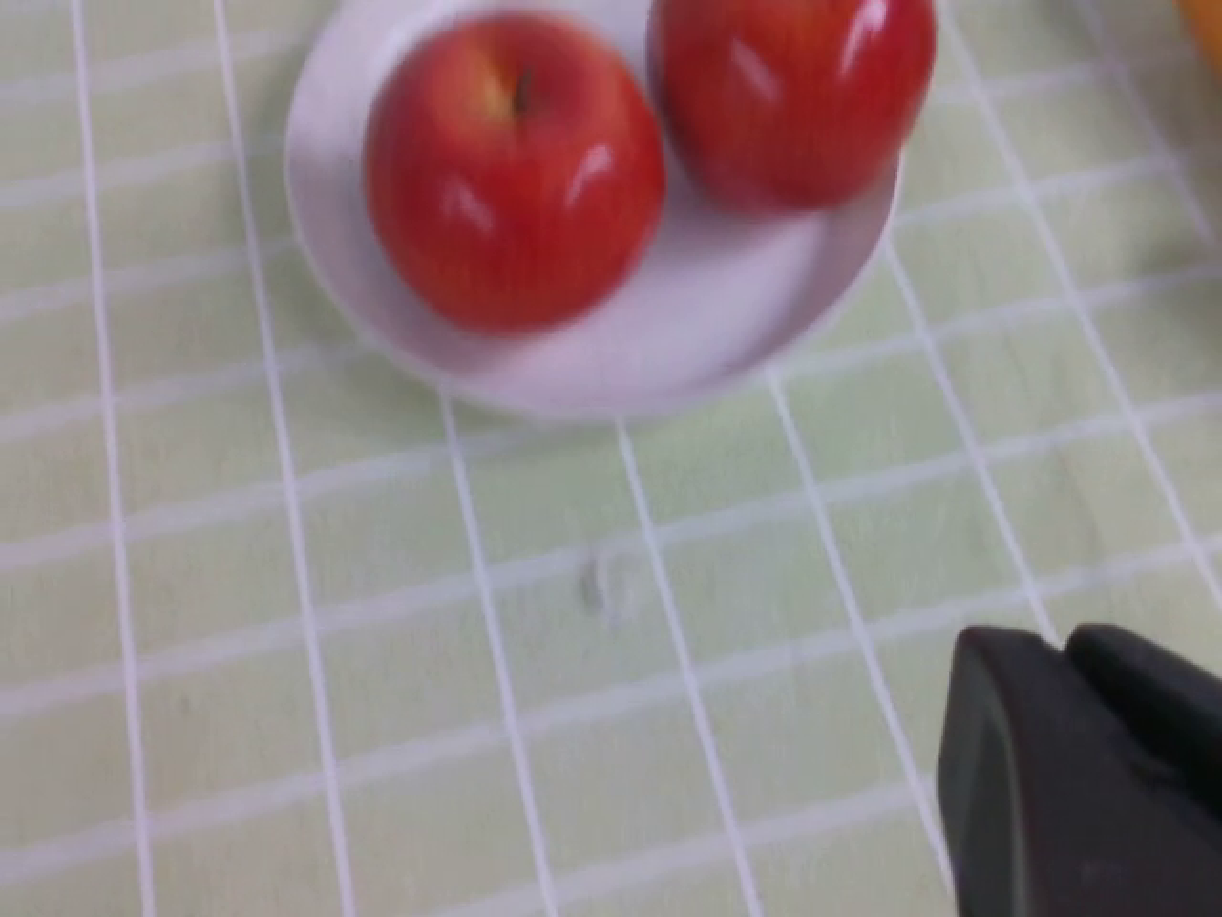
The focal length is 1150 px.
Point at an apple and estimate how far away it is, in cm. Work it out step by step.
Pixel: (516, 167)
Endpoints: (379, 237), (648, 102)
Size in pixels = √((648 − 379)² + (237 − 102)²) = 301 px
Physical size ≈ 8.0 cm
Depth = focal length × physical size / size in pixels = 1150 × 8.0 / 301 = 30.6 cm
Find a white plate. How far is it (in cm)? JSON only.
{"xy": [728, 291], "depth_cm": 35.2}
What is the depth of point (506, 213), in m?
0.283
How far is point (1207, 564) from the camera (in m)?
0.319
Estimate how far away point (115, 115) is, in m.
0.384
